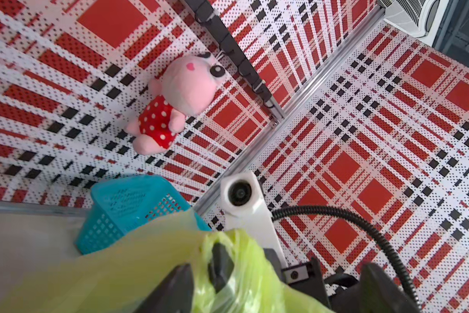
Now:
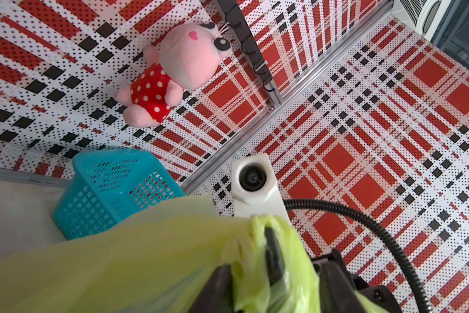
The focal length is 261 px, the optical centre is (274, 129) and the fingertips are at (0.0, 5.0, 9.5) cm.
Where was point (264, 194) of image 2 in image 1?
[249, 208]
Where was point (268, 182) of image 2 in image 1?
[253, 196]
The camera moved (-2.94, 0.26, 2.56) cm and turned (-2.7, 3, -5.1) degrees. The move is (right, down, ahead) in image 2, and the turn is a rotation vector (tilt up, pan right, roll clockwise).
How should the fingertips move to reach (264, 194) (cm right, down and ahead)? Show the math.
Match in image 1: (249, 208)
Lens distortion: small
With the camera's turn undone = (249, 208) rotated by (2.7, -3, 5.1) degrees = (229, 192)
Parallax in x = 229 − 264 = -35 px
Pixels from centre = 229 − 274 = -45 px
Depth = (focal length × move right − pixels from centre × move ahead) ÷ parallax = (261 × (-2.94) − (-45) × 2.56) ÷ (-35) = (-767.34 − (-115.2)) ÷ (-35) = -652.14 ÷ (-35) = 18.6 cm
Right of the camera ≈ -0.7 cm
Down from the camera ≈ 4.3 cm
Offset = (right, down, depth) − fingertips = (-0.7, 4.3, 18.6) − (0.0, 5.0, 9.5) = (-0.7, -0.7, 9.1) cm
Is that point where the fingertips would close? no
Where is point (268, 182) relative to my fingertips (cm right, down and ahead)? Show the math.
Match in image 1: (253, 196)
Lens distortion: small
With the camera's turn undone = (253, 196) rotated by (2.7, -3, 5.1) degrees = (234, 181)
Parallax in x = 234 − 268 = -34 px
Pixels from centre = 234 − 274 = -40 px
Depth = (focal length × move right − pixels from centre × move ahead) ÷ parallax = (261 × (-2.94) − (-40) × 2.56) ÷ (-34) = (-767.34 − (-102.4)) ÷ (-34) = -664.94 ÷ (-34) = 19.6 cm
Right of the camera ≈ -0.4 cm
Down from the camera ≈ 3.7 cm
Offset = (right, down, depth) − fingertips = (-0.4, 3.7, 19.6) − (0.0, 5.0, 9.5) = (-0.4, -1.3, 10.1) cm
Is that point where the fingertips would close? no
